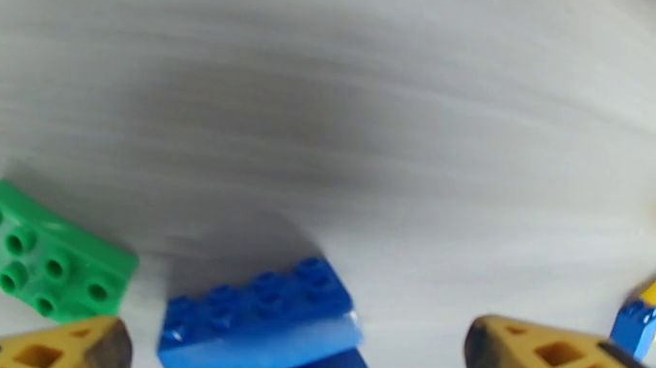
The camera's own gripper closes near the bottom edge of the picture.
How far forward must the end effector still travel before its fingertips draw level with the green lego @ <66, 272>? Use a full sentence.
Ignoring sideways offset, the green lego @ <66, 272> is ahead of the fingertips along the gripper's pointing direction by 2 centimetres.
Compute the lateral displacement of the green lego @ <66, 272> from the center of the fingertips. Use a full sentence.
The TCP must translate sideways to align with the green lego @ <66, 272>, by 7 centimetres left.
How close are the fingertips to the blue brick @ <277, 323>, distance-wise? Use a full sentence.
From the end effector fingertips to the blue brick @ <277, 323> it is 2 centimetres.
